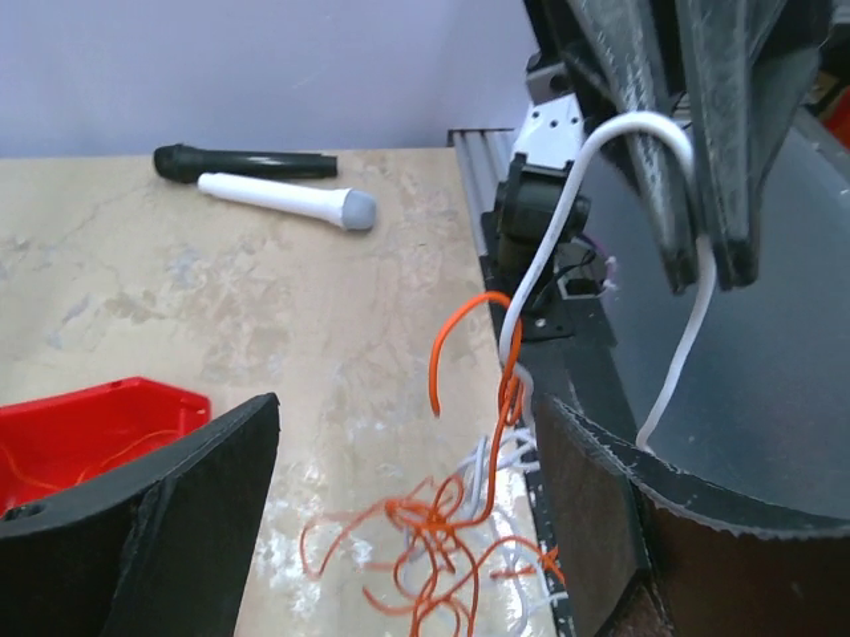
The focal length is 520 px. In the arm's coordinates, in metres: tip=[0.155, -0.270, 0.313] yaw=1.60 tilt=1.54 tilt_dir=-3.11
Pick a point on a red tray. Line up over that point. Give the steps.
Red tray: pixel (60, 441)
Where the gripper would land: (416, 620)
Offset right in the picture ≈ -0.295 m
Offset up in the picture ≈ 0.123 m
Picture right, in the arm's axes = (cos(yaw), sin(yaw)) = (cos(1.60), sin(1.60)) = (-0.029, 1.000)
Picture up, in the arm's axes = (-sin(yaw), cos(yaw)) = (-1.000, -0.029)
Move = offset right × picture right + offset up × picture up = -0.295 × (-0.029, 1.000) + 0.123 × (-1.000, -0.029) = (-0.114, -0.299) m
Goal = tip + move = (0.155, -0.270) + (-0.114, -0.299) = (0.041, -0.569) m
Distance to move = √((-0.114)² + (-0.299)²) = 0.320 m
Lined up before the move (within 0.02 m)? 0.320 ≥ 0.02, so no
